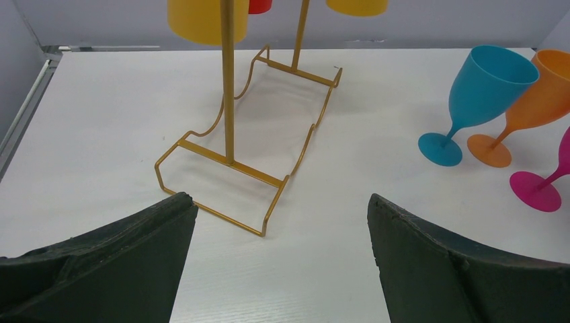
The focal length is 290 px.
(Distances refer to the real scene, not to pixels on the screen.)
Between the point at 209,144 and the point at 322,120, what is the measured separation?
0.639ft

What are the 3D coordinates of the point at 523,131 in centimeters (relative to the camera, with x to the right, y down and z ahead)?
(44.6, -6.3, 54.7)

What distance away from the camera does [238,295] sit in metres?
0.318

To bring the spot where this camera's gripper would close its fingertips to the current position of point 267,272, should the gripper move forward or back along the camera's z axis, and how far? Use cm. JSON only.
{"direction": "forward", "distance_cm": 18.8}

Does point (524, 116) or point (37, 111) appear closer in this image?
point (524, 116)

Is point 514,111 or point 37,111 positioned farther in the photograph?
point 37,111

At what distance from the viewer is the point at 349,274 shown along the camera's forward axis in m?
0.346

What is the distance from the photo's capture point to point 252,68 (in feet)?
1.825

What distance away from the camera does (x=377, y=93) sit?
1.875 feet

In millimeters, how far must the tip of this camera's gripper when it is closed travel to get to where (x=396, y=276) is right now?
67

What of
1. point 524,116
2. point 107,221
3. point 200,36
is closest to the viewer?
point 200,36

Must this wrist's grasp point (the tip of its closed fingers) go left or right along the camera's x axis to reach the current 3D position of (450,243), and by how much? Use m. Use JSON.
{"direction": "right", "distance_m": 0.051}

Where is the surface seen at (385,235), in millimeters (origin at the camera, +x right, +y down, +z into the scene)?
(40, 29, 120)

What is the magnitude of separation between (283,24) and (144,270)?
0.633 meters

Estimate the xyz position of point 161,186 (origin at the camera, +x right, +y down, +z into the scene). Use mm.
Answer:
(-167, 28, 382)

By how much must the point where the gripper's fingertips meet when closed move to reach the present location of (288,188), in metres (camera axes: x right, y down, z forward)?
(0.003, 0.016, 0.263)

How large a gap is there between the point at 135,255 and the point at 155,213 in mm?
19

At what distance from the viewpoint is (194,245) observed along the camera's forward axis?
13.67 inches

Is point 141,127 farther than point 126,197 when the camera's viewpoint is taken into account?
Yes

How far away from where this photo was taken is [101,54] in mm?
556

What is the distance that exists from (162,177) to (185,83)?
0.691 feet

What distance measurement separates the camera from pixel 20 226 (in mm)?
340

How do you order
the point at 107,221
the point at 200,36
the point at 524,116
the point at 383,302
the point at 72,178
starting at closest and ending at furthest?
the point at 200,36 < the point at 383,302 < the point at 107,221 < the point at 72,178 < the point at 524,116

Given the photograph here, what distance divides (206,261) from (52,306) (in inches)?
11.44

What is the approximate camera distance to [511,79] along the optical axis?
1.268ft

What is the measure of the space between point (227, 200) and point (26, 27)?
1.690ft

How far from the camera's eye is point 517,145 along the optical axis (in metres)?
0.521
